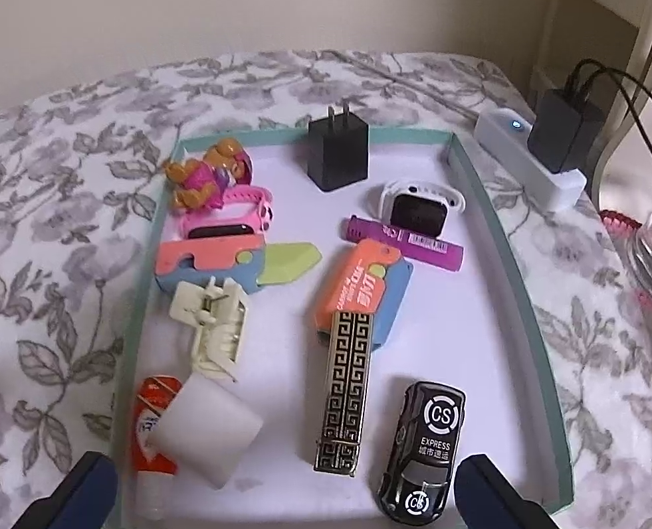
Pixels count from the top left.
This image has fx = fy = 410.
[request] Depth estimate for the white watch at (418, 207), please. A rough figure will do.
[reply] about 0.27 meters
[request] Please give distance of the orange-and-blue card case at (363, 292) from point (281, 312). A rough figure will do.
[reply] about 0.05 meters
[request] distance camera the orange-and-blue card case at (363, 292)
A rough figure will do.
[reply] about 0.23 meters
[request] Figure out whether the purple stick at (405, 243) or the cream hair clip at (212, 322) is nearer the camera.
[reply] the cream hair clip
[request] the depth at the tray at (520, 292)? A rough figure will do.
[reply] about 0.23 meters
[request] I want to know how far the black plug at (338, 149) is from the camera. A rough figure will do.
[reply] about 0.29 meters
